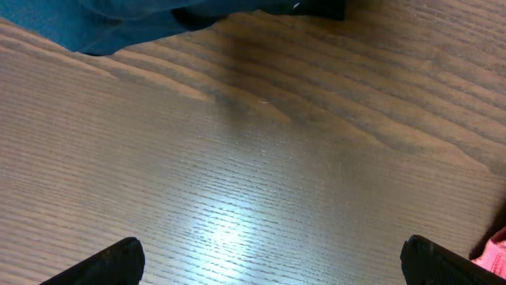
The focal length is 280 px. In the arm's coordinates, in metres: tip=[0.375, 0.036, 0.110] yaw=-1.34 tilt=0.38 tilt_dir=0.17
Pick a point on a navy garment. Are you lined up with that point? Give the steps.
Navy garment: pixel (95, 26)
Spot straight below the gripper: (268, 184)
Gap right in the image ≈ -0.068 m
Gap up in the image ≈ 0.080 m
Image right, in the arm's axes = (cos(yaw), sin(yaw)) = (cos(-1.34), sin(-1.34)) = (0.229, -0.973)
Image up, in the arm's axes = (-sin(yaw), cos(yaw)) = (0.973, 0.229)
Move = gap right × image right + gap up × image up = -0.068 × (0.229, -0.973) + 0.080 × (0.973, 0.229) = (0.062, 0.084) m
New position = tip + move = (0.375, 0.036) + (0.062, 0.084) = (0.437, 0.120) m
Distance to move = √(0.062² + 0.084²) = 0.104 m
Lined up (within 0.02 m)? 0.104 ≥ 0.02, so no
